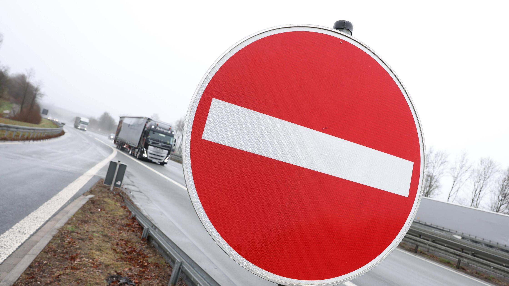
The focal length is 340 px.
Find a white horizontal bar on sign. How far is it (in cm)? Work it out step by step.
Position in the image: (305, 147)
Opposite edges: (208, 118), (409, 179)
Span in pixels = √((409 - 208)² + (179 - 118)²) = 210 px
Actual span ≈ 60.0 cm
Distance = focal length · actual span / span in pixels = 340 · 60.0 / 210 = 97.1 cm
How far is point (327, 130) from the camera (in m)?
0.98
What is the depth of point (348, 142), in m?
0.99
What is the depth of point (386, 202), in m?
0.99
